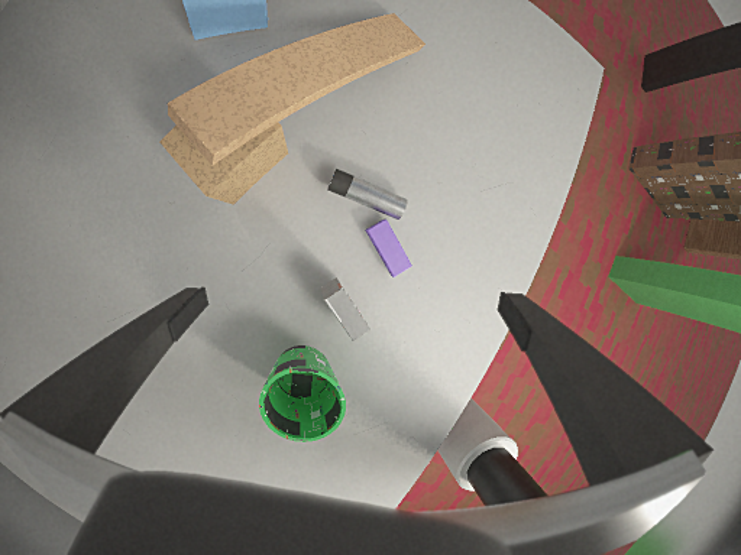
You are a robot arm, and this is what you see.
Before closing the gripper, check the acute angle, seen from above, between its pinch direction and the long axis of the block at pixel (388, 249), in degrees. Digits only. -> 59
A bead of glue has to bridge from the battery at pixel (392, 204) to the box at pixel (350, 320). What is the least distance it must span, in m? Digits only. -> 0.07
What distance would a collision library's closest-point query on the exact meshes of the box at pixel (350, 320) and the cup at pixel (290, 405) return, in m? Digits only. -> 0.03
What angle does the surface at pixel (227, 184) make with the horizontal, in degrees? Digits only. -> 89
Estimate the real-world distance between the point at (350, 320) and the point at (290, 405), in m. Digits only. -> 0.11
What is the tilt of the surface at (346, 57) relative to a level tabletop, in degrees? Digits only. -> 26
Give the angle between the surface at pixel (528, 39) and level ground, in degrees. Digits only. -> 0
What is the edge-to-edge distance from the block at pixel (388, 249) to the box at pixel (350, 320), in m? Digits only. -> 0.04
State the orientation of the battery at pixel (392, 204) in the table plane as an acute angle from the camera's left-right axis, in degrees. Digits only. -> 22
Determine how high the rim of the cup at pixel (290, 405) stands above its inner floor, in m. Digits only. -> 0.06
